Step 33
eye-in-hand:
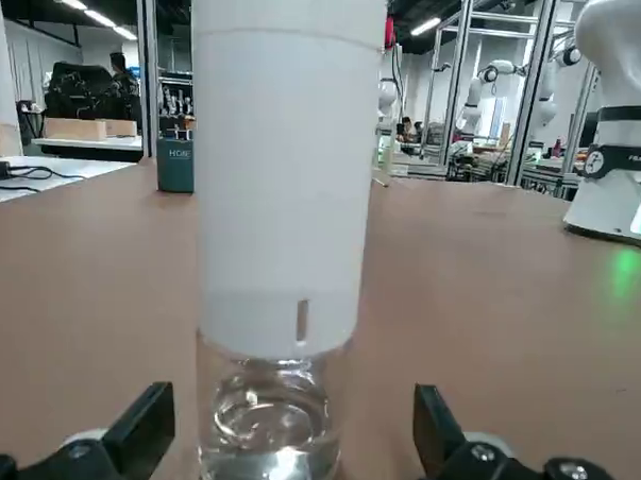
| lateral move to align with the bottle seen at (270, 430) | left by 0.9cm |
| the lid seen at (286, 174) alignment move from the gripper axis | left by 0.1cm / up by 7.8cm |
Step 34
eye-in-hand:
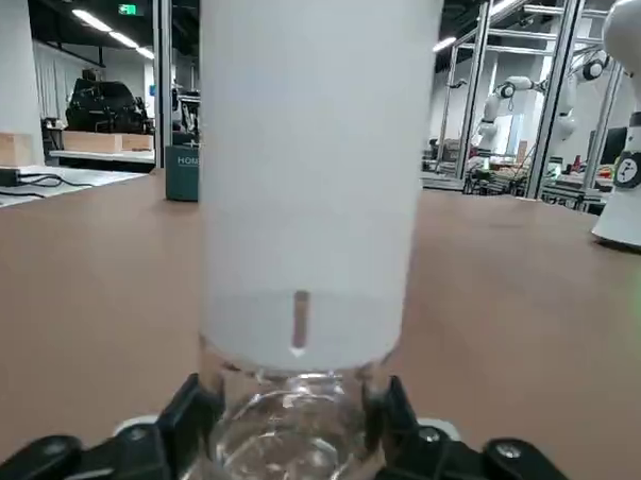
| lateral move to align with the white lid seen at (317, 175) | right by 0.9cm |
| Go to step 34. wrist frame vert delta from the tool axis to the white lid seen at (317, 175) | up by 7.7cm |
